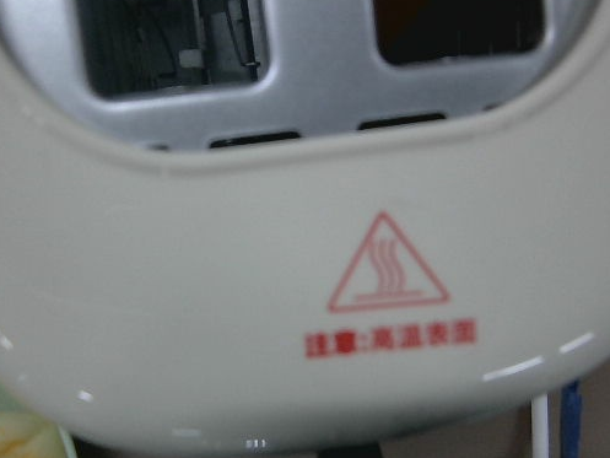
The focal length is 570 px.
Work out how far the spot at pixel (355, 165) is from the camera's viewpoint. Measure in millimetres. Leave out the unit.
82
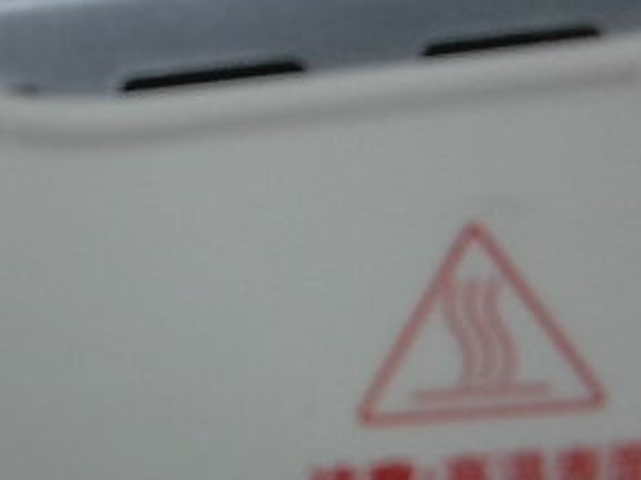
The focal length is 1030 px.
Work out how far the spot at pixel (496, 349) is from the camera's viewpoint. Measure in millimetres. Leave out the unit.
75
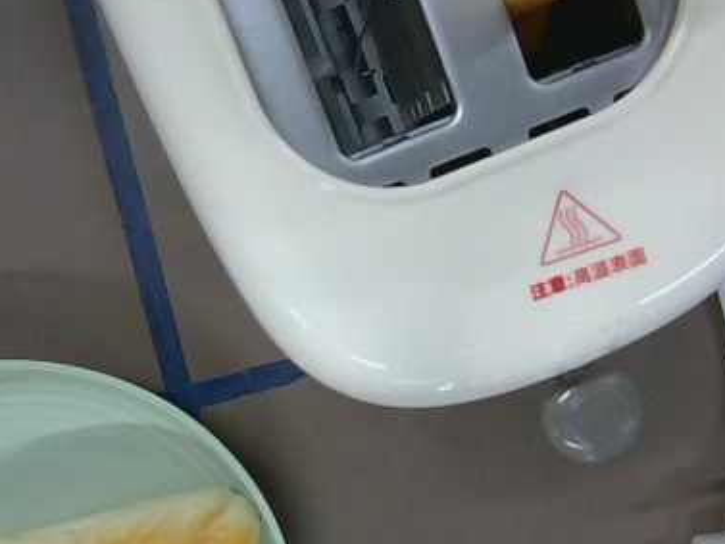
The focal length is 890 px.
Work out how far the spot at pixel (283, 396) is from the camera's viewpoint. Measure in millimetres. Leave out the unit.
341
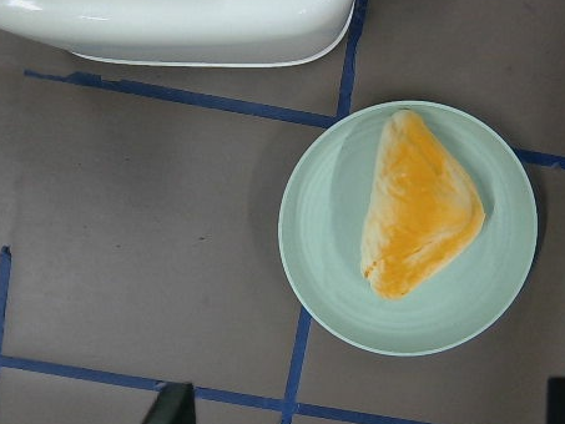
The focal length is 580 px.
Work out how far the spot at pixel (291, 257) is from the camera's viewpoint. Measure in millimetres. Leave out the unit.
451
